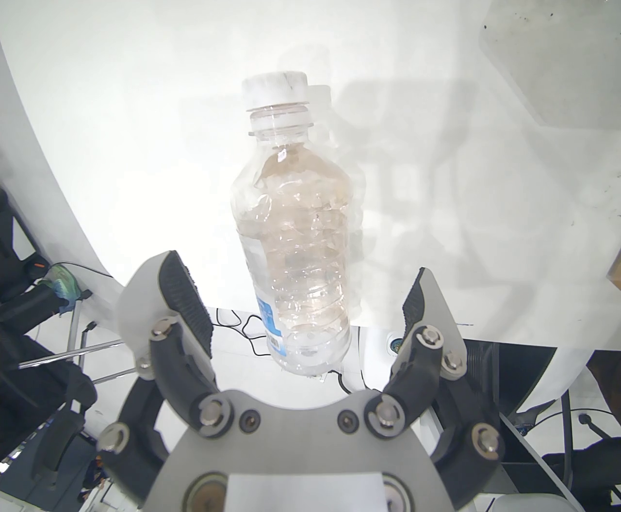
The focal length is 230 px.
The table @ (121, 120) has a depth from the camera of 160 millimeters.
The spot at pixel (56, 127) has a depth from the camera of 172 millimeters.
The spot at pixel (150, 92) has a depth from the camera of 145 millimeters.
